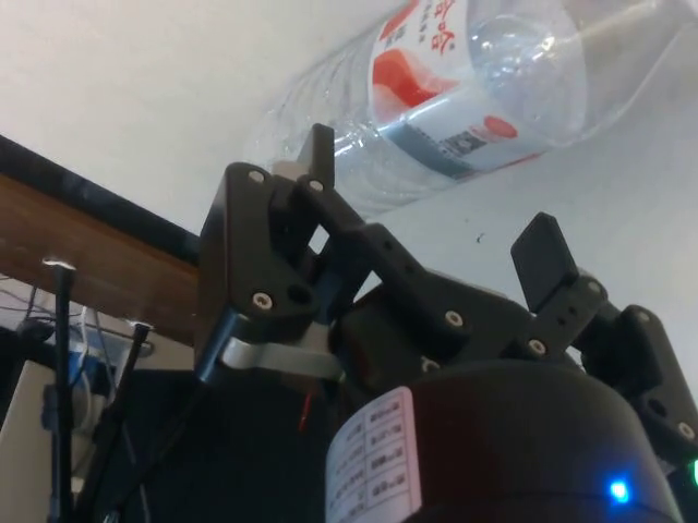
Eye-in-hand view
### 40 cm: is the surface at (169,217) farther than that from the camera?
Yes.

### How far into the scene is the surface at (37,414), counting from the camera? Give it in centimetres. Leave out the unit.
114.4

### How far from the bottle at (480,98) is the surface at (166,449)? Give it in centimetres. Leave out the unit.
80.2

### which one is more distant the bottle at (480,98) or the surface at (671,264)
surface at (671,264)

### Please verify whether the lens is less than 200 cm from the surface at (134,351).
Yes.

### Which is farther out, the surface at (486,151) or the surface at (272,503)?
surface at (272,503)

